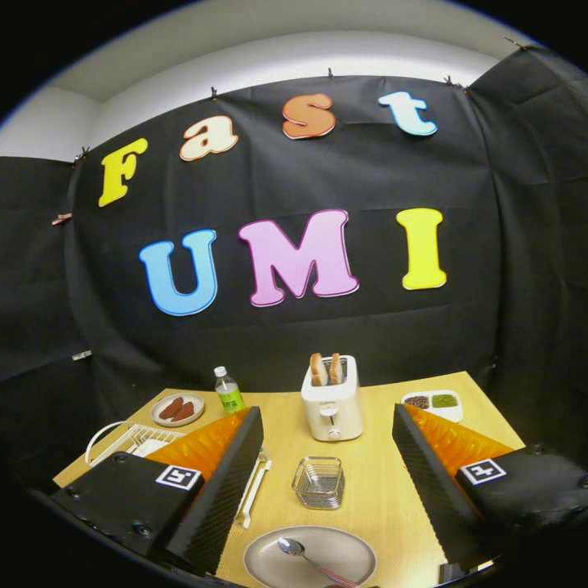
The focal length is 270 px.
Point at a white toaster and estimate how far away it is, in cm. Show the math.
Position in the image: (331, 401)
Endpoints: (303, 402), (358, 395)
Size in pixels = √((358 − 303)² + (402 − 395)²) = 55 px
Actual size ≈ 11.2 cm
Distance = focal length × actual size ÷ size in pixels = 270 × 11.2 ÷ 55 = 55.0 cm
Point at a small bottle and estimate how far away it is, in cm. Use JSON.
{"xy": [229, 393], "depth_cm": 59.2}
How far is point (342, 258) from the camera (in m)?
0.81
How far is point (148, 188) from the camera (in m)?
0.74
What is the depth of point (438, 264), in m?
0.83
